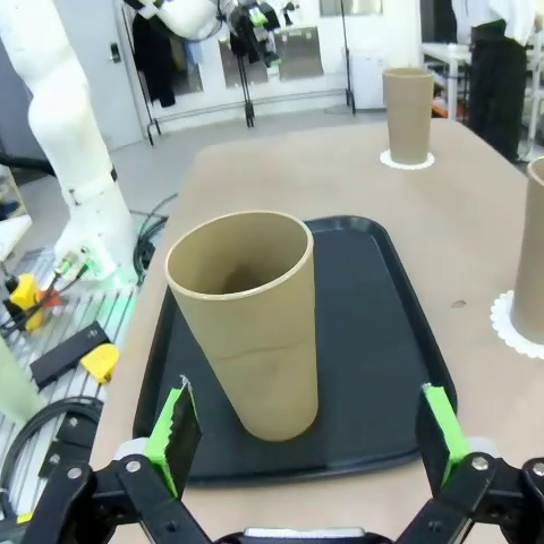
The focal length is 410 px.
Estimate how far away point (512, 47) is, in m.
1.660
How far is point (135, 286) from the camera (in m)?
0.723
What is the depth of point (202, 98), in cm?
350.5
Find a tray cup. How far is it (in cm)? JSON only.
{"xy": [240, 272], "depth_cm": 28.3}
